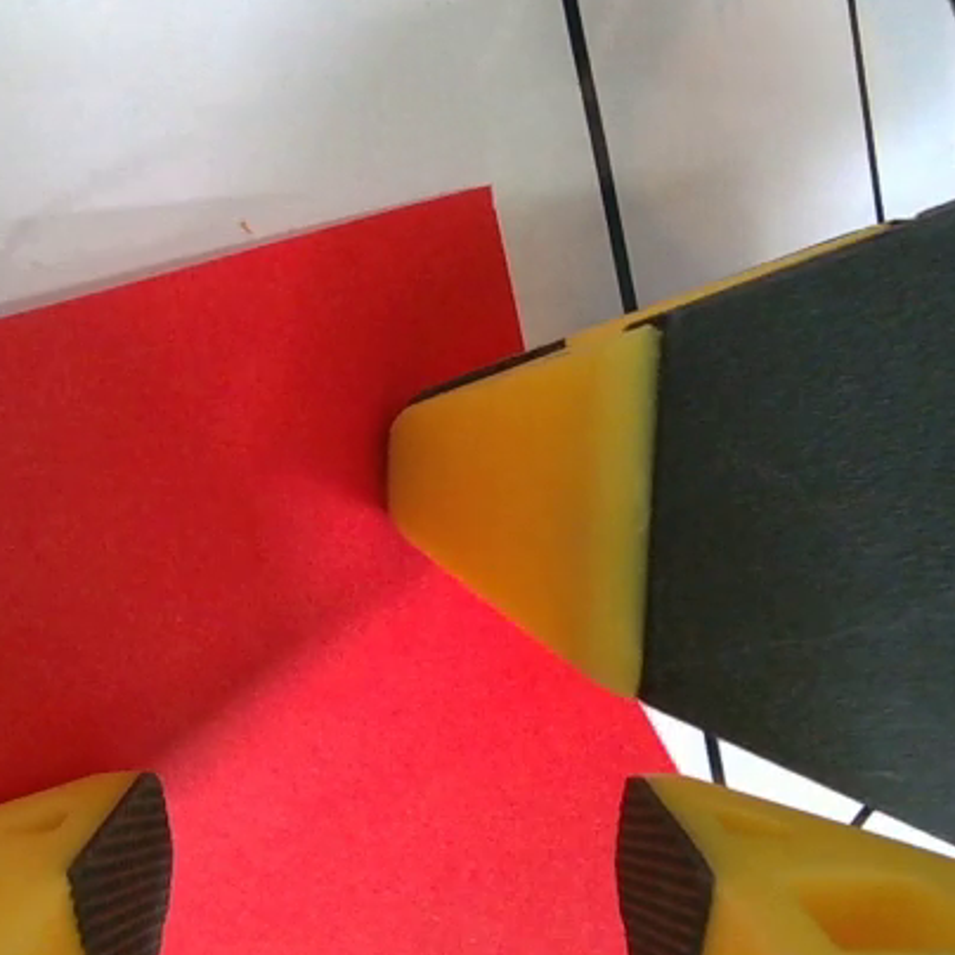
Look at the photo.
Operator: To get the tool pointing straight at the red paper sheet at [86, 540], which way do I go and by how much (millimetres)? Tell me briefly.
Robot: Jog 30 millimetres to the left and 26 millimetres up.
